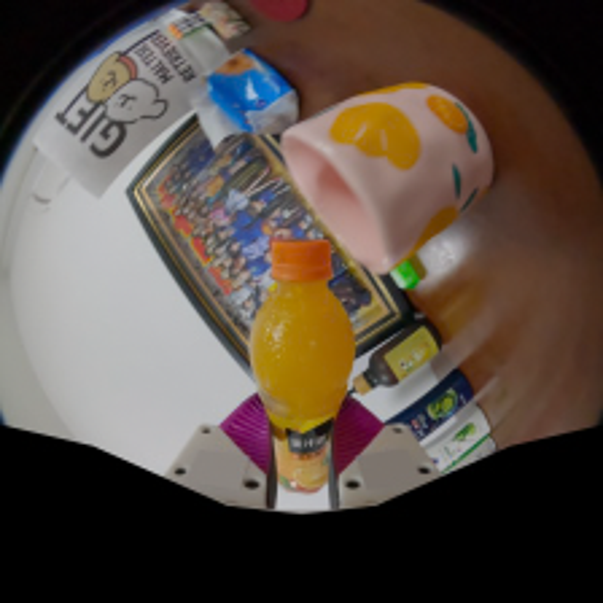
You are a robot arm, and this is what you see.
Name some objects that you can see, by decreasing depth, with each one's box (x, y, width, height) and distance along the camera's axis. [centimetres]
- framed picture: [127, 118, 285, 253], 41.4 cm
- brown bottle: [353, 318, 88, 78], 35.3 cm
- green plastic object: [390, 261, 30, 30], 30.9 cm
- pink ceramic cup: [283, 83, 210, 192], 7.1 cm

